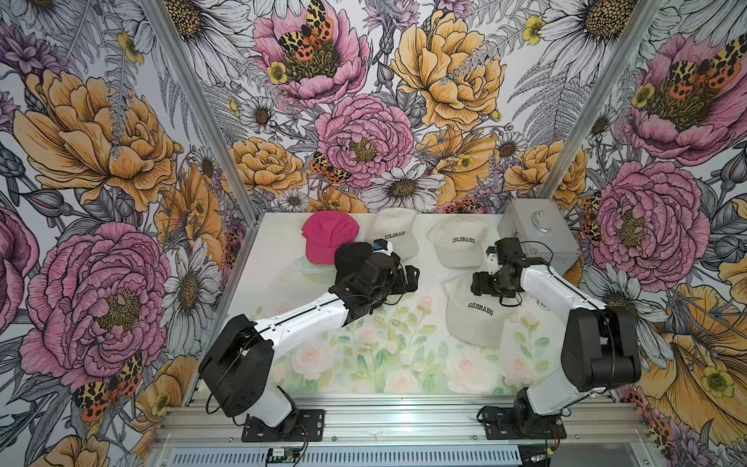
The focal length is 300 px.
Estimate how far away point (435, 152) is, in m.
1.049
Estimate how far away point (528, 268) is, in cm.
64.4
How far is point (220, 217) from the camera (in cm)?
104.4
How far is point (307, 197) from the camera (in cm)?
121.1
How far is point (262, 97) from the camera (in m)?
0.904
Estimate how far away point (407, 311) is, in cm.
96.4
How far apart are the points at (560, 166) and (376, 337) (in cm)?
89.5
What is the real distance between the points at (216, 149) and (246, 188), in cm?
19.9
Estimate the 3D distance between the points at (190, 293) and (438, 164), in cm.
91.5
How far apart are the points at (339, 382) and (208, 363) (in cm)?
43.9
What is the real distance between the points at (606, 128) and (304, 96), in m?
0.917
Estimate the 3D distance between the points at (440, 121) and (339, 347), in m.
0.782
